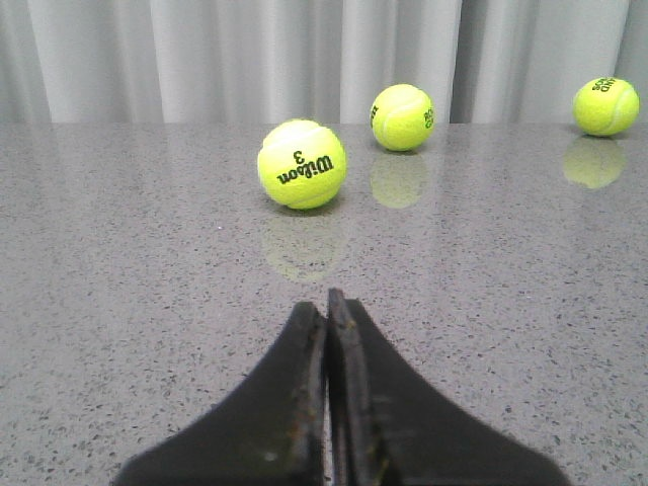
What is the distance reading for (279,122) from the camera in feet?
2.082

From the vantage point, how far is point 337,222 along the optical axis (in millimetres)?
364

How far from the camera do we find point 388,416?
2.64 inches

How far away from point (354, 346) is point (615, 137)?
23.33 inches

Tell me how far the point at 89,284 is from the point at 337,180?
0.177m

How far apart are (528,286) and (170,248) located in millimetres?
221

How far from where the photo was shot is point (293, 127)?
35.7cm

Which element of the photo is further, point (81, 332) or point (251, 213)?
point (251, 213)

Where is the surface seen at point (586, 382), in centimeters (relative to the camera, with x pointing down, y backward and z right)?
(6.8, -21.6, 11.2)

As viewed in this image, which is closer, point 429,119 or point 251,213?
point 251,213

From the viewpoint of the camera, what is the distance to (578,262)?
0.310 meters

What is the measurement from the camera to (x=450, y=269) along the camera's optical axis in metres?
0.303

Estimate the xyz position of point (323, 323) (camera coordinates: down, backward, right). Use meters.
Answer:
(0.021, -0.105, 0.000)

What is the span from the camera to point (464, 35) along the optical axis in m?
0.613

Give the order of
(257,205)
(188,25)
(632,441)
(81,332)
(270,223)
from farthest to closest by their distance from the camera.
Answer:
(188,25)
(257,205)
(270,223)
(81,332)
(632,441)

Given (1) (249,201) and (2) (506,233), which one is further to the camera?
(1) (249,201)

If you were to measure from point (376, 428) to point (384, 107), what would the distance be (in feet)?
1.487

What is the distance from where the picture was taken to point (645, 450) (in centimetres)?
18.3

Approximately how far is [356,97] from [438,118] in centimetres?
10.8

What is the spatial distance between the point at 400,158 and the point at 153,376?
1.150ft

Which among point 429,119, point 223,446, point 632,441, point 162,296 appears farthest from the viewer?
point 429,119

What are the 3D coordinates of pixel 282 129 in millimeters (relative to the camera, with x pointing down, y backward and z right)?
(-67, -358, -30)

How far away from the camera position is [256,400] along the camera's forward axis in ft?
0.244
